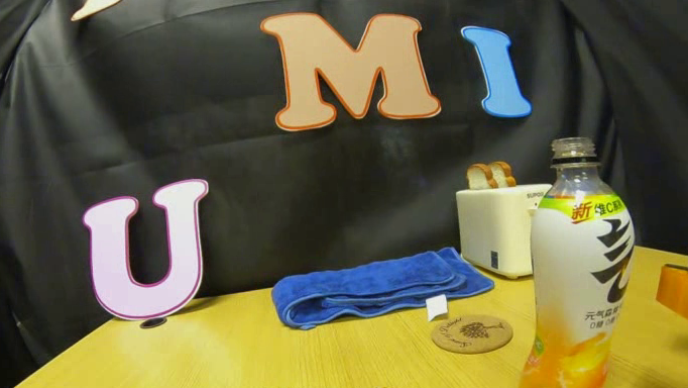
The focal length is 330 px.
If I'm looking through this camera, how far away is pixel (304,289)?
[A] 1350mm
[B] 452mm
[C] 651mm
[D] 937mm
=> [B] 452mm
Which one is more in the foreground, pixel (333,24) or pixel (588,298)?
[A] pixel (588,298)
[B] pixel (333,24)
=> [A] pixel (588,298)
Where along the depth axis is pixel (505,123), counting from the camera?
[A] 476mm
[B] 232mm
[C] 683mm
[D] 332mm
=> [C] 683mm
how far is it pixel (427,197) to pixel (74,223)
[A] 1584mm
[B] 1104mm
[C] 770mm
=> [C] 770mm
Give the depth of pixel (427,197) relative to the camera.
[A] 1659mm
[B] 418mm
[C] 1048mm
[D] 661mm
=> [D] 661mm
